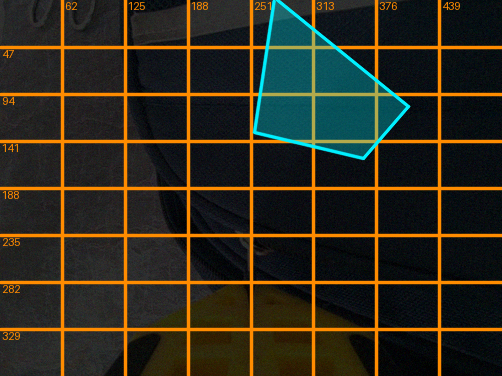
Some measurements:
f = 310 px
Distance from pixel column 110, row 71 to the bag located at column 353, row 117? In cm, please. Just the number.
23.1
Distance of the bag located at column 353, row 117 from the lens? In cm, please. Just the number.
9.1
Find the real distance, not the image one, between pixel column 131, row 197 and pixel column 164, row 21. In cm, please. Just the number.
15.8
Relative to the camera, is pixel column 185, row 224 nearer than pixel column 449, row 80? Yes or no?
No.
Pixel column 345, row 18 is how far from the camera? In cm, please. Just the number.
8.4
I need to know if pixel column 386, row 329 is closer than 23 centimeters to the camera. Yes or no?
Yes.
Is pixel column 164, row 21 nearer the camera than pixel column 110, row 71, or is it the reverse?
pixel column 164, row 21
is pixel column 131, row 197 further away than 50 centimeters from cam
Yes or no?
No.
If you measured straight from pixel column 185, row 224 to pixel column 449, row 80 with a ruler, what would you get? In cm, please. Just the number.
11.5
